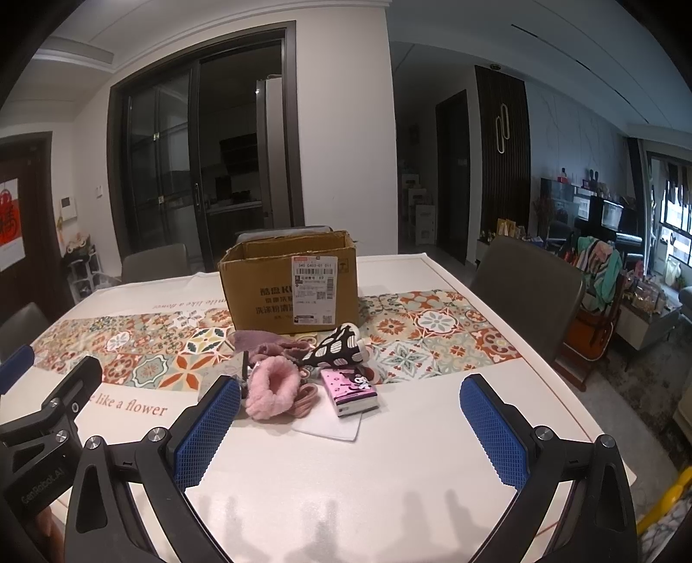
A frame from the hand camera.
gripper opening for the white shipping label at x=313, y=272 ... 7.2 cm.
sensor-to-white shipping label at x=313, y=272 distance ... 42.4 cm.
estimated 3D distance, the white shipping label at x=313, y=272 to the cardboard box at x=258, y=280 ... 9.3 cm.
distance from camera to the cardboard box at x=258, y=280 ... 41.9 cm.
